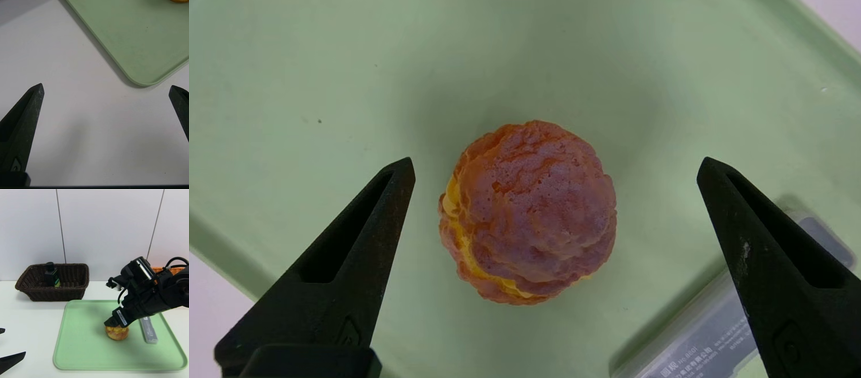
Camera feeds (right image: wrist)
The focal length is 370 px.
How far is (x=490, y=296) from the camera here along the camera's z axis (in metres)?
0.154

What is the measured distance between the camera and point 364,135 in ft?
0.597

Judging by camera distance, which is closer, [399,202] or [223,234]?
[399,202]

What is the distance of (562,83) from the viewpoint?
178 millimetres

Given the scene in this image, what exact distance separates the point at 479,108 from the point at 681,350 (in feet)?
0.487

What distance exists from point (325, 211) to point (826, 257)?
19.7 centimetres

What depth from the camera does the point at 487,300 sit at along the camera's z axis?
0.189m

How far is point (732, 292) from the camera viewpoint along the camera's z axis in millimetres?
172

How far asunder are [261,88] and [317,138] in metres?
0.037

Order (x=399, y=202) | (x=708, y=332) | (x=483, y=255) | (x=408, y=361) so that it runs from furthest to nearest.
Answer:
(x=408, y=361) > (x=708, y=332) > (x=483, y=255) > (x=399, y=202)

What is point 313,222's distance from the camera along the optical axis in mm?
187

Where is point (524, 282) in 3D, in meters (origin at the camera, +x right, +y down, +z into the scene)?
(0.000, 0.035, 0.141)

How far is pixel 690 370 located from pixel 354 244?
0.543 feet

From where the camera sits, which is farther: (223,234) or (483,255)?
(223,234)

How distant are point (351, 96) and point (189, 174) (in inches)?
3.69

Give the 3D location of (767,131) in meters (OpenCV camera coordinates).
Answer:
(0.116, -0.028, 0.178)

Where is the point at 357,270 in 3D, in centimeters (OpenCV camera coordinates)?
(-3.5, 1.7, 7.8)

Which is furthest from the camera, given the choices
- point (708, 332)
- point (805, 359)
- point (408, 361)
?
point (408, 361)

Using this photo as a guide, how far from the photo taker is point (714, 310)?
0.173m

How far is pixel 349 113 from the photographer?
181 mm

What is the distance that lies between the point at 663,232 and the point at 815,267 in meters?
0.106

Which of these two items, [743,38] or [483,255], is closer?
[483,255]

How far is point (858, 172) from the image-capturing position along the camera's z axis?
0.179 m
